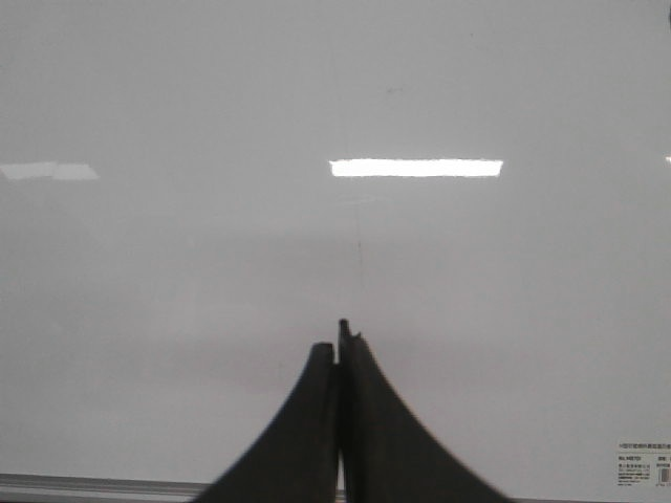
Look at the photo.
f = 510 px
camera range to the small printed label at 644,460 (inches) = 12.1
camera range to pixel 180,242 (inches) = 12.4
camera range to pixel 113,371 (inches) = 12.9
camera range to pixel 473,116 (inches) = 11.8
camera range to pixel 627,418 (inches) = 12.0
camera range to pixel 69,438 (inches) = 13.2
